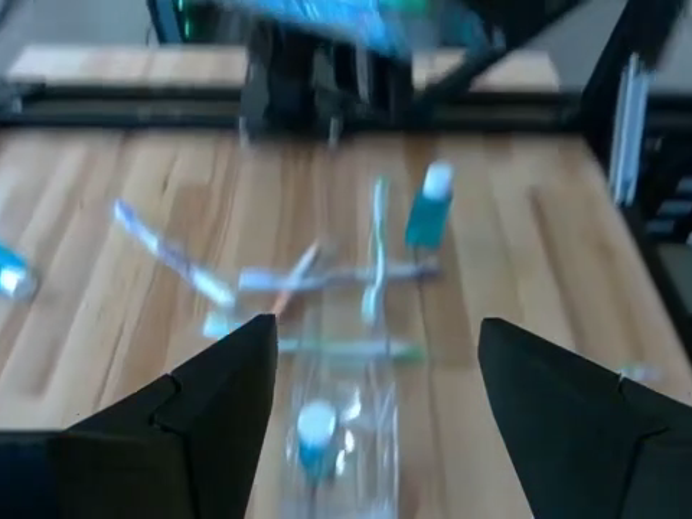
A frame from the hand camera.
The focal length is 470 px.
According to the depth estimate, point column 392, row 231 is 48.5 cm from the camera.
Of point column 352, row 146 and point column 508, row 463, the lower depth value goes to point column 508, row 463.
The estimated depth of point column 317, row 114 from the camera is 55.1 cm.
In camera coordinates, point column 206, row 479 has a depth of 6.4 cm.
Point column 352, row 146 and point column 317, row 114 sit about 5.5 cm from each other.
